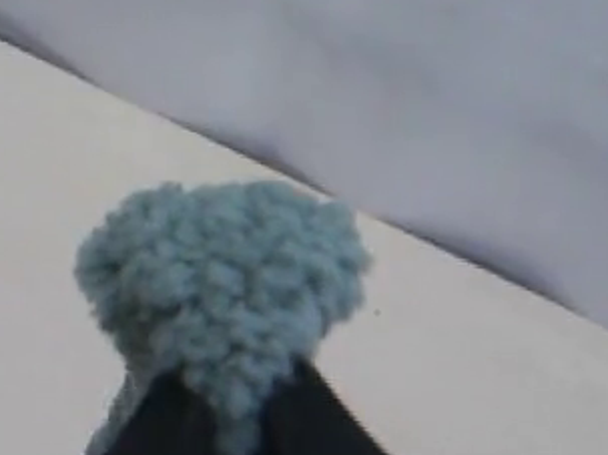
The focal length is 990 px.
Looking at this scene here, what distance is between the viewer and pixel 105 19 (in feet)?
1.906

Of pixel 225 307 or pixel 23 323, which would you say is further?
pixel 23 323

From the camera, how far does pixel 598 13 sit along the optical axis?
1.582 feet

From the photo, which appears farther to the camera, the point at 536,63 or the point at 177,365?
the point at 536,63

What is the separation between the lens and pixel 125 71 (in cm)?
61.3

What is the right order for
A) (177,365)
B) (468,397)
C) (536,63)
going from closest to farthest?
1. (177,365)
2. (536,63)
3. (468,397)

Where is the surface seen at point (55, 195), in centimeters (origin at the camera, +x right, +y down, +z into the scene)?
(-14.7, -1.9, 57.3)

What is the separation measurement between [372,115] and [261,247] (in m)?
0.470

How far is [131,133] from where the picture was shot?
0.617m

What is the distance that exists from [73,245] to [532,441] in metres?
0.291

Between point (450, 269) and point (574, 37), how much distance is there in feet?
0.652

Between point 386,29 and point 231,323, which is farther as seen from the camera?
point 386,29

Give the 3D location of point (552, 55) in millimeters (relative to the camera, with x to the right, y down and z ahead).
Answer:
(123, -87, 511)

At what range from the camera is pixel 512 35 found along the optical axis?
0.508 m

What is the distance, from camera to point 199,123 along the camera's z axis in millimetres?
633

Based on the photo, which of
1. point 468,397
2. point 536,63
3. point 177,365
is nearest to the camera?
point 177,365

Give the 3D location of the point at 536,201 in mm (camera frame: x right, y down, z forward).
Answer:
(135, -16, 602)

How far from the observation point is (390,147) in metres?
0.600

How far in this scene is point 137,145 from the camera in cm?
61.5

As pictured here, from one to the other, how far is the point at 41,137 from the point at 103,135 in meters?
0.040

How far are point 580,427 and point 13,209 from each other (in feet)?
1.182

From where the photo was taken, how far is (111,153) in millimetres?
603

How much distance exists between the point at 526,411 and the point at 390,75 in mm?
219
